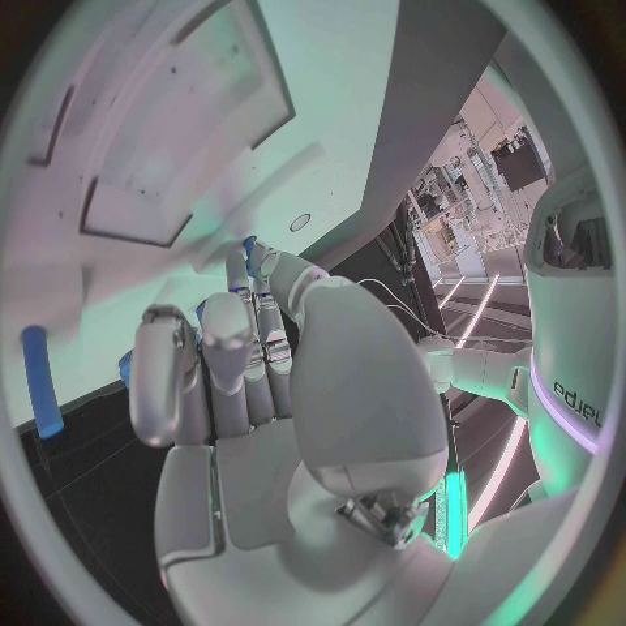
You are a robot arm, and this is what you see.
Looking at this photo, what's the depth of the spot at <204, 231>? approximately 89 mm
Tell me whether the spot at <433, 243> is closer to the camera than the spot at <316, 129>. no
depth of the spot at <398, 238> approximately 640 mm
How far is the spot at <344, 269> from the spot at <214, 223>? approximately 589 mm
Tell me how far into the scene the spot at <189, 294> sits, measured from the camera. approximately 136 mm
How far is the spot at <204, 231> from the spot at <433, 243>? approximately 4013 mm
How far away from the viewer does the spot at <344, 269> sit? approximately 638 mm
